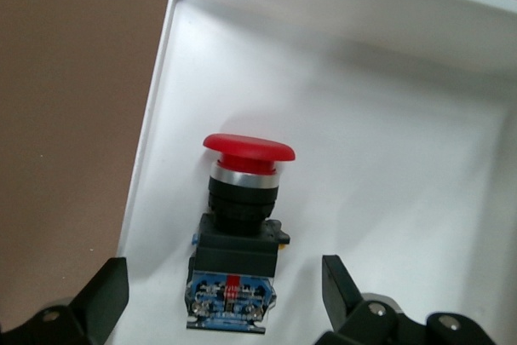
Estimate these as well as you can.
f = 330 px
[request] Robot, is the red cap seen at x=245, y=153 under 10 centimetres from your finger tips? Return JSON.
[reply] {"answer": true}
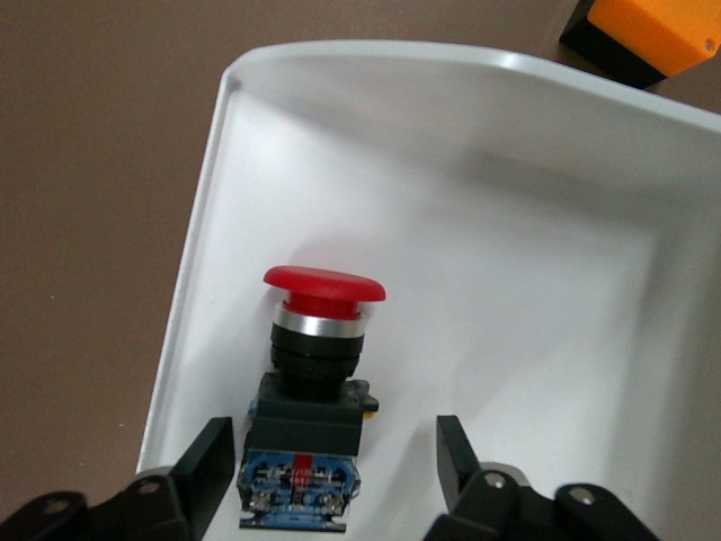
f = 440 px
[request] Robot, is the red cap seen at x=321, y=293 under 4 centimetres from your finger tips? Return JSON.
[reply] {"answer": false}
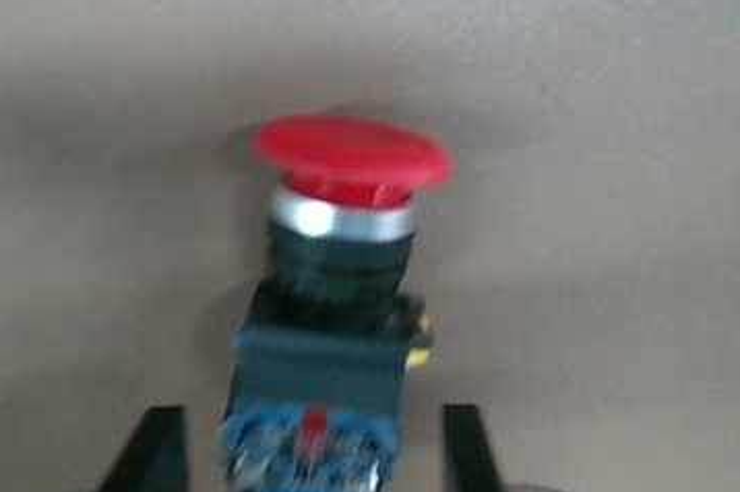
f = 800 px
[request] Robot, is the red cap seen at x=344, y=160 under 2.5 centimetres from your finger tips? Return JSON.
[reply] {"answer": false}
